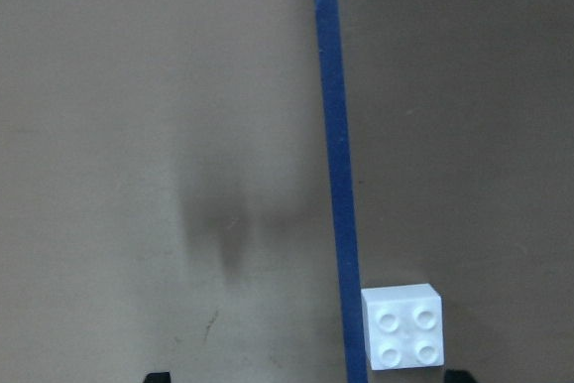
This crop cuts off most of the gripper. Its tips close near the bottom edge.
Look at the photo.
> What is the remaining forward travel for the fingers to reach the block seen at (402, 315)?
approximately 0.042 meters
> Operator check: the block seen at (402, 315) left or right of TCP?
right
